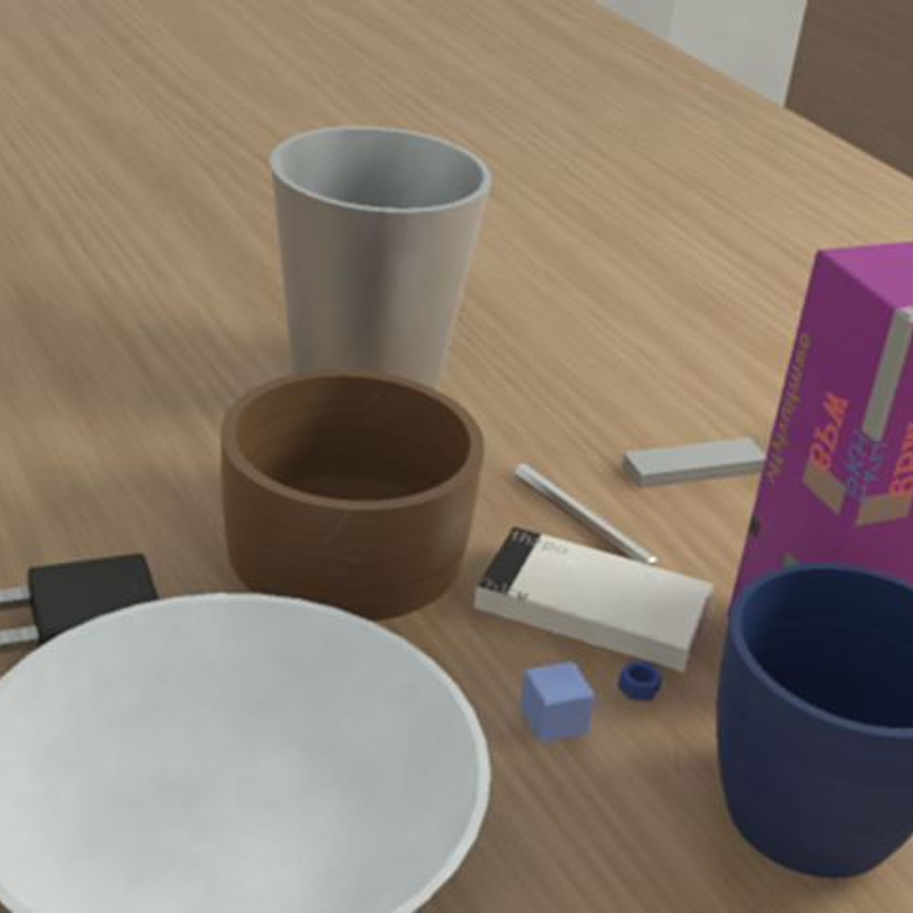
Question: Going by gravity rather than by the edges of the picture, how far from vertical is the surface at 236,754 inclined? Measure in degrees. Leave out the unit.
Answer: 90

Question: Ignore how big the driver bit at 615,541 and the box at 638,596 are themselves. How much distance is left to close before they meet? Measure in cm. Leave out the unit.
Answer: 1

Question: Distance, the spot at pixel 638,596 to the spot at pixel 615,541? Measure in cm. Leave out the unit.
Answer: 4

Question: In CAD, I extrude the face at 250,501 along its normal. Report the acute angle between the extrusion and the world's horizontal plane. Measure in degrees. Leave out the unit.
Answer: 1

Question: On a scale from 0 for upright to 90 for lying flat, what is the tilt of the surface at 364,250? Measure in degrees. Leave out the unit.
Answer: 7

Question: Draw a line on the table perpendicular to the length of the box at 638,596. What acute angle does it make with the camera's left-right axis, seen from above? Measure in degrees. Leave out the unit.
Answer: 73

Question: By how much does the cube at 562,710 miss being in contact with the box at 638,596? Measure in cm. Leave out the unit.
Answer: 3

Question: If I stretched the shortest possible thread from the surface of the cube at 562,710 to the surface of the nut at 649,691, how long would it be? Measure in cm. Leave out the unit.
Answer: 2

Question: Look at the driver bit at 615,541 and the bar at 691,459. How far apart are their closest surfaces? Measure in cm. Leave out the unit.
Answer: 3

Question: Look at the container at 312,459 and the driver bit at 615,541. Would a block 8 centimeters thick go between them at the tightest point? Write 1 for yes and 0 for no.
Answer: 0

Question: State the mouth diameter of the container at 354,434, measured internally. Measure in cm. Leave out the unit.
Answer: 8

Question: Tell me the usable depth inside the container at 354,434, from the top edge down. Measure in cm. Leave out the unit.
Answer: 4

